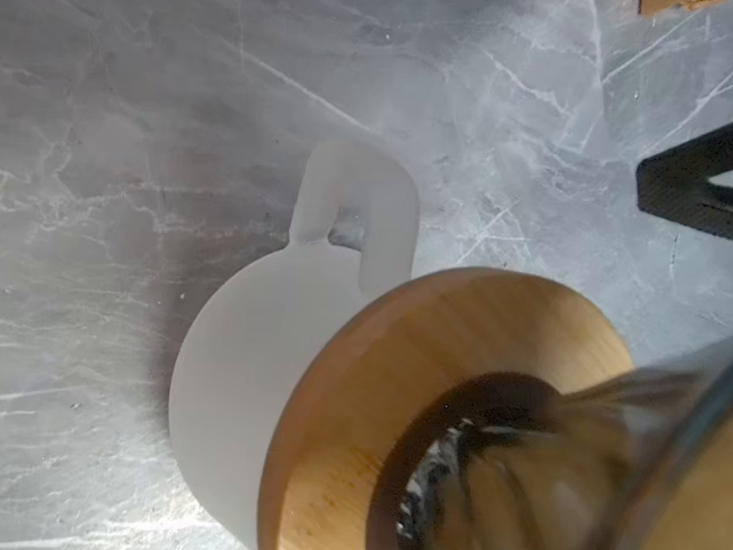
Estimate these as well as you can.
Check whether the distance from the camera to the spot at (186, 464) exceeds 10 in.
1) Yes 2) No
2
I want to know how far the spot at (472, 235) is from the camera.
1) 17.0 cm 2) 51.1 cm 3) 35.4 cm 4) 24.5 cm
4
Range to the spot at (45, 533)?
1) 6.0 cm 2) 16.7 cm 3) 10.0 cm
2
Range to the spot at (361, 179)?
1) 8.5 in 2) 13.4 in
1
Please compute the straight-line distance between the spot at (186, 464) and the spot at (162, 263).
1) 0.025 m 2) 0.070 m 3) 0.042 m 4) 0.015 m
2
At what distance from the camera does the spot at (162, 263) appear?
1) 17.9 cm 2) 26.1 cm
1
